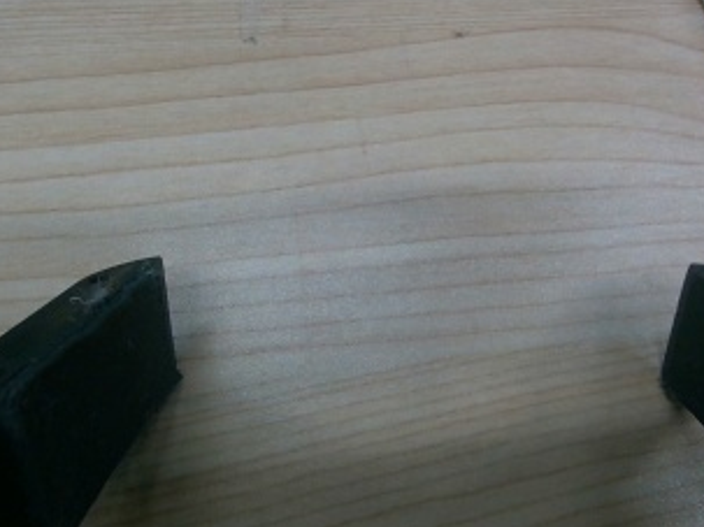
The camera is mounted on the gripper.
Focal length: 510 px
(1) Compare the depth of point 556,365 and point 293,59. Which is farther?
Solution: Point 293,59 is more distant.
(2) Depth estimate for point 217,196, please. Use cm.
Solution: 11.3 cm or so.
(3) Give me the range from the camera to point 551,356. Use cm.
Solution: Around 9.6 cm.
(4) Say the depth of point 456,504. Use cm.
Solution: The depth is 8.6 cm.
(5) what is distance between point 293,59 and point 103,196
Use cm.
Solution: I'd say 5.7 cm.
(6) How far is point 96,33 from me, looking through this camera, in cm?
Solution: It's 13.5 cm away.
